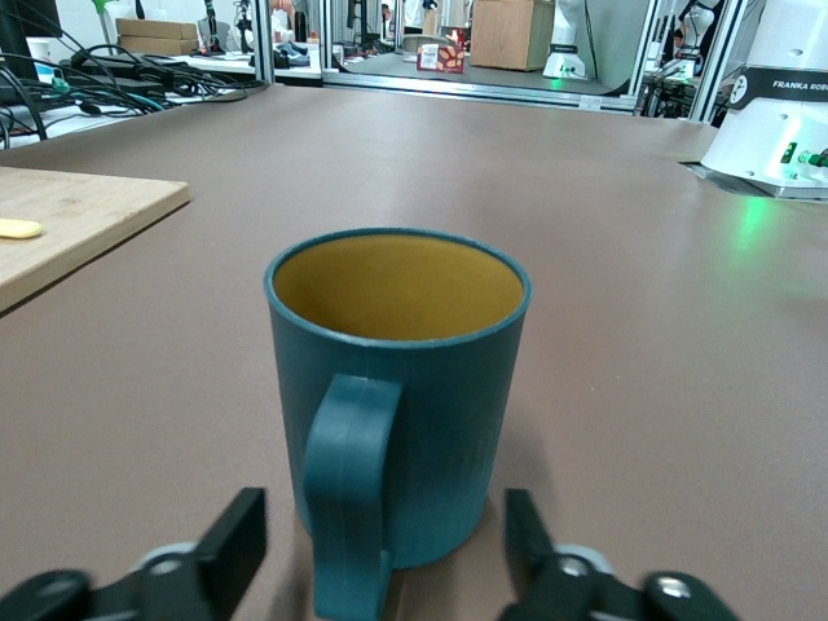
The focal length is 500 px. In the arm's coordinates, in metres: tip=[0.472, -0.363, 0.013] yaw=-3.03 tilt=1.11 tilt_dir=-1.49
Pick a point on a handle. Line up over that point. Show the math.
Handle: at (346, 446)
Where the gripper would land: (385, 548)
Error right in the picture: about -0.009 m
Error up in the picture: about -0.026 m, after correcting for the viewing angle (in raw pixels, the point is above the landing spot)
Picture right, in the arm's axes = (cos(yaw), sin(yaw)) = (cos(-3.03), sin(-3.03)) = (-0.994, -0.111)
Picture up, in the arm's axes = (-sin(yaw), cos(yaw)) = (0.111, -0.994)
Move = error right * picture right + error up * picture up = -0.009 * (-0.994, -0.111) + (-0.026) * (0.111, -0.994) = (0.006, 0.027) m
Goal = tip + move = (0.472, -0.363) + (0.006, 0.027) = (0.478, -0.336) m
Length of the move = sqrt(0.006^2 + 0.027^2) = 0.028 m
Lined up before the move (within 0.02 m)? 0.028 >= 0.02, so no
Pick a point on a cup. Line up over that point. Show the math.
Cup: at (397, 322)
Where the gripper would land: (385, 548)
Error right in the picture: about 0.001 m
Error up in the picture: about 0.060 m
Picture right, in the arm's axes = (cos(yaw), sin(yaw)) = (cos(-3.03), sin(-3.03)) = (-0.994, -0.111)
Picture up, in the arm's axes = (-sin(yaw), cos(yaw)) = (0.111, -0.994)
Move = error right * picture right + error up * picture up = 0.001 * (-0.994, -0.111) + 0.060 * (0.111, -0.994) = (0.006, -0.060) m
Goal = tip + move = (0.472, -0.363) + (0.006, -0.060) = (0.478, -0.423) m
Length of the move = sqrt(0.006^2 + (-0.060)^2) = 0.060 m
Lined up before the move (within 0.02 m)? 0.060 >= 0.02, so no
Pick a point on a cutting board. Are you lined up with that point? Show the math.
Cutting board: at (87, 214)
Where the gripper would land: (385, 548)
Error right in the picture: about -0.250 m
Error up in the picture: about 0.275 m
Picture right, in the arm's axes = (cos(yaw), sin(yaw)) = (cos(-3.03), sin(-3.03)) = (-0.994, -0.111)
Picture up, in the arm's axes = (-sin(yaw), cos(yaw)) = (0.111, -0.994)
Move = error right * picture right + error up * picture up = -0.250 * (-0.994, -0.111) + 0.275 * (0.111, -0.994) = (0.279, -0.246) m
Goal = tip + move = (0.472, -0.363) + (0.279, -0.246) = (0.751, -0.609) m
Length of the move = sqrt(0.279^2 + (-0.246)^2) = 0.372 m
Lined up (within 0.02 m)? 0.372 >= 0.02, so no
